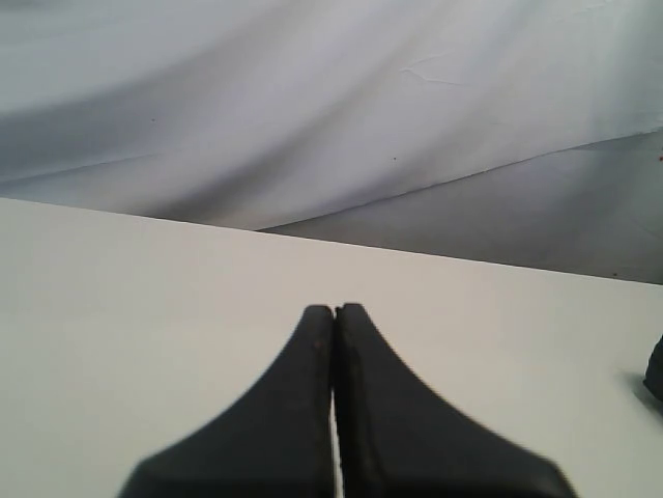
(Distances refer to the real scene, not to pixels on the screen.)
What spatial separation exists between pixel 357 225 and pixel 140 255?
47.8 cm

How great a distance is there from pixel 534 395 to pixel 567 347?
4.49 inches

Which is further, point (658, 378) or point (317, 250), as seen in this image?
point (317, 250)

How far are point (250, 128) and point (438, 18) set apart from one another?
364 millimetres

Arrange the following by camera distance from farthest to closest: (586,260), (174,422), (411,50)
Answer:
(586,260) > (411,50) > (174,422)

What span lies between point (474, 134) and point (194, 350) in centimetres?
66.2

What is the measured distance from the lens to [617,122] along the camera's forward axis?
0.920 m

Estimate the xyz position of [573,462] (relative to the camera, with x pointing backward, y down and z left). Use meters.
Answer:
(-0.406, 0.186, -0.192)

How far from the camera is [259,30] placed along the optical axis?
842 millimetres

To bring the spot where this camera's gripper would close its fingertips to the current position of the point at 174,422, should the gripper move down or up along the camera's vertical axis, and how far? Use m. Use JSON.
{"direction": "down", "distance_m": 0.114}

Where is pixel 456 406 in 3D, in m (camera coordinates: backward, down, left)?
(-0.446, 0.156, -0.110)

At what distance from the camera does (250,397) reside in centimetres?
7.6

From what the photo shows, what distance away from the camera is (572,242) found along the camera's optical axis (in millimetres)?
1031

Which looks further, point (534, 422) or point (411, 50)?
point (411, 50)

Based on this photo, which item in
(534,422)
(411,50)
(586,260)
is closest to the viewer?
(534,422)

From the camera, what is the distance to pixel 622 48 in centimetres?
86.6

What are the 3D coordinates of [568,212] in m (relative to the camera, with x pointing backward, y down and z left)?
(-1.000, -0.027, -0.464)

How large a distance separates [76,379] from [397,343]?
291 mm

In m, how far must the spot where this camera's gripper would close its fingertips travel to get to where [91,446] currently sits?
0.309

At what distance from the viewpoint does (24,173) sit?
910 mm

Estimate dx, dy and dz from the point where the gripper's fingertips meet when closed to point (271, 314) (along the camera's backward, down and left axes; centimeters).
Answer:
(-40.9, 6.0, 6.2)

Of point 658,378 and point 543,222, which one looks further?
point 543,222

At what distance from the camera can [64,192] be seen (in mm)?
925

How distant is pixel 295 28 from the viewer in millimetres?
843

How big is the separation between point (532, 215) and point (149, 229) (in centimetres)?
71.5

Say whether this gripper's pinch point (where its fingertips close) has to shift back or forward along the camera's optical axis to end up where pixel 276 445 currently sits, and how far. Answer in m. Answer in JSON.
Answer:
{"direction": "back", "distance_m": 0.059}

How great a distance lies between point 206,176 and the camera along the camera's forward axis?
922 millimetres
